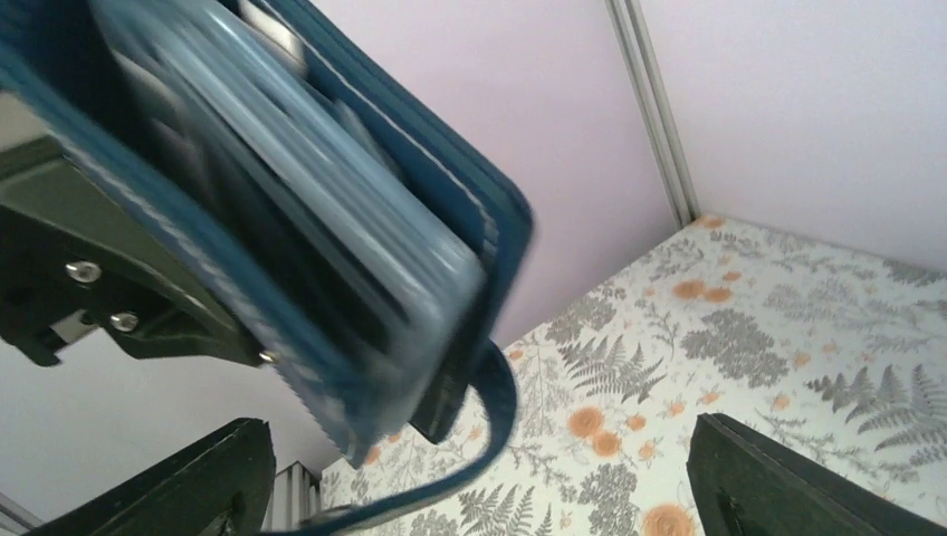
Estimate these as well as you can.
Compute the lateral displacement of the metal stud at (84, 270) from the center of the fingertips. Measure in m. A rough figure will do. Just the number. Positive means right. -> -0.12
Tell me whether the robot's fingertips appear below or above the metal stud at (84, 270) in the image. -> below
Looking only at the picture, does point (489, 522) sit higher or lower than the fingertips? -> lower
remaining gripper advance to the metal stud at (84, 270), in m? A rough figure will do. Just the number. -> 0.05
